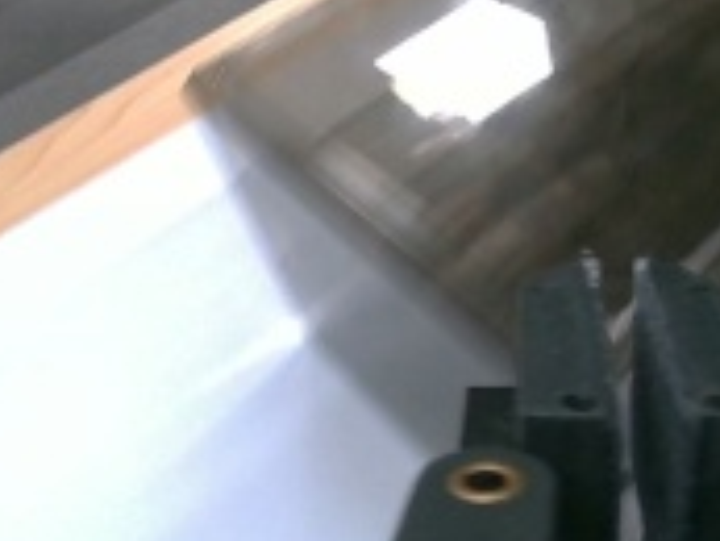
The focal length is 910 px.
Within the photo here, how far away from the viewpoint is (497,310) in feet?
0.501

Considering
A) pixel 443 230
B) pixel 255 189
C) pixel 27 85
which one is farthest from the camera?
pixel 27 85

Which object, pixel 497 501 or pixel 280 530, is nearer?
pixel 497 501

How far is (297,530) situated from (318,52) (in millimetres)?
127

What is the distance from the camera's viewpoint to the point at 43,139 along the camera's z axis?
0.425 meters

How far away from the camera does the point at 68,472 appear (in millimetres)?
282

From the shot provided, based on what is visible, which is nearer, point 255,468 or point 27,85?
point 255,468

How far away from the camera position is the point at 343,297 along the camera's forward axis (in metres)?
0.220

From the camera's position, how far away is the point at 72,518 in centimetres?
27.1

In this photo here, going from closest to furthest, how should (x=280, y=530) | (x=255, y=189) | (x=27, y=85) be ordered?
(x=255, y=189) → (x=280, y=530) → (x=27, y=85)

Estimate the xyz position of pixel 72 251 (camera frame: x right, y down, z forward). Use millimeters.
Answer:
(-100, -6, 344)

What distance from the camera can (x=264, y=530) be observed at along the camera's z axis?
0.829ft

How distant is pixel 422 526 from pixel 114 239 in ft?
0.965

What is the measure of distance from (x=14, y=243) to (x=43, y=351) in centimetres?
5.7

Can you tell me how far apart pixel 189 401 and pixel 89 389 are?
0.114 ft

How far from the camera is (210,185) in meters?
0.351

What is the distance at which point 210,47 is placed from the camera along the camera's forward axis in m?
0.442

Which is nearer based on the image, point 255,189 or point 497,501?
point 497,501

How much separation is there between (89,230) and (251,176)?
0.149 m

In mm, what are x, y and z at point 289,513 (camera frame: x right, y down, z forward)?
(-18, 67, 254)

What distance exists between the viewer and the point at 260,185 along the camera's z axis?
215 millimetres

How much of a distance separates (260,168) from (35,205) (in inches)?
8.56

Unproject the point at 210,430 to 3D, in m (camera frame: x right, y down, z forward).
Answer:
(-0.043, 0.048, 0.279)
